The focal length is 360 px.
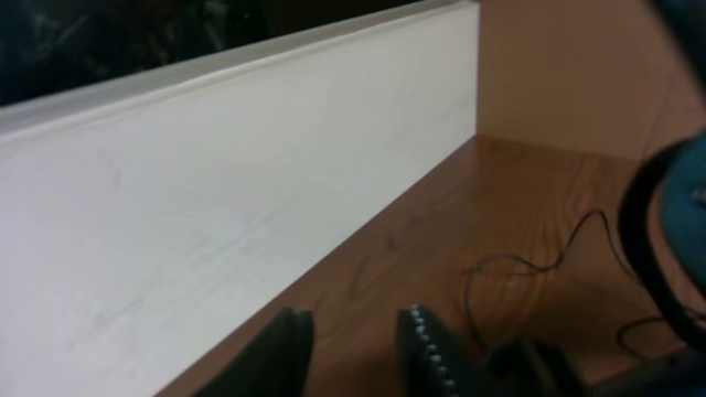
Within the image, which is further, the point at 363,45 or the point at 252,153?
the point at 363,45

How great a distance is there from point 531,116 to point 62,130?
3.202ft

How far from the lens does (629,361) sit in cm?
43.5

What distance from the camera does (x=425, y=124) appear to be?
848 mm

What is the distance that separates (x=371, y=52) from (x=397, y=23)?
0.307ft

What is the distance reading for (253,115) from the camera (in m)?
0.492

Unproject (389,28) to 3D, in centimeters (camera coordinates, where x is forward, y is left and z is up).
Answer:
(66.0, -6.3, 31.7)

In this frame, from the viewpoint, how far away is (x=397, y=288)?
1.950ft

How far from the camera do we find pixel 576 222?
67.1 cm

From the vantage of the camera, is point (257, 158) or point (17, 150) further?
point (257, 158)

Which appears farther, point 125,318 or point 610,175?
point 610,175

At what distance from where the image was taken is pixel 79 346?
1.307ft

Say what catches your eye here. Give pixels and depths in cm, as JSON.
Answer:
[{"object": "white board", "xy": [244, 188], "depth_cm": 51.1}]

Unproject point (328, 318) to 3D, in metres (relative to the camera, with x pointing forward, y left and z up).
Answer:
(0.559, 0.043, -0.186)

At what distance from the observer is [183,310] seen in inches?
19.16

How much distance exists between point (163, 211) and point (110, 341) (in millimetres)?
167

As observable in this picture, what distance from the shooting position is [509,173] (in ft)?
2.832

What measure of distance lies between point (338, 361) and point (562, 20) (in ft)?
2.798
